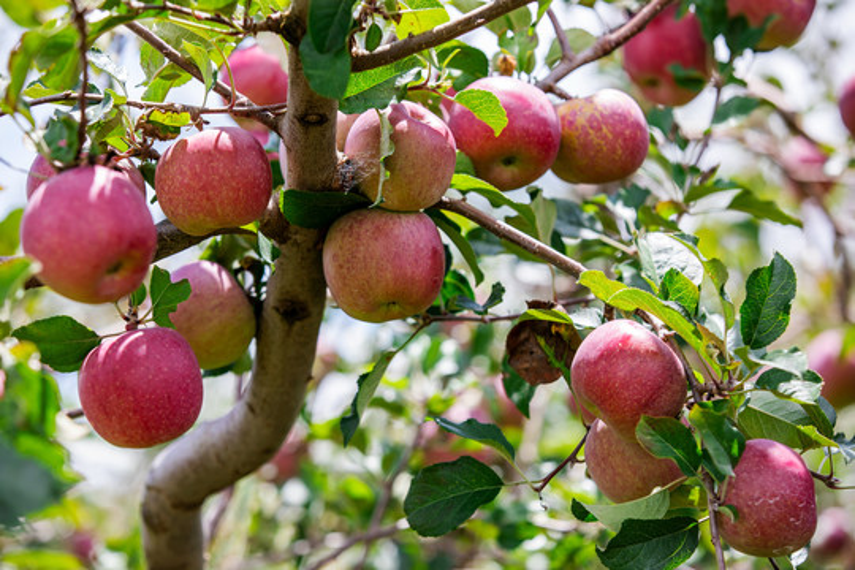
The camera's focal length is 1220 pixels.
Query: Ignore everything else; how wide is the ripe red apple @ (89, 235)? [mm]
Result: Edge to edge, the ripe red apple @ (89, 235) spans 77 mm.
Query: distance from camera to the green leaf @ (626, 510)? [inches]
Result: The camera is separated from the green leaf @ (626, 510) by 32 in.
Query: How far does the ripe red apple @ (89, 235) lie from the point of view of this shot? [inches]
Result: The ripe red apple @ (89, 235) is at a depth of 27 in.
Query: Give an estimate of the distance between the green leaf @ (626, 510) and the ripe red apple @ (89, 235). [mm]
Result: Straight-line distance, the green leaf @ (626, 510) to the ripe red apple @ (89, 235): 389 mm.
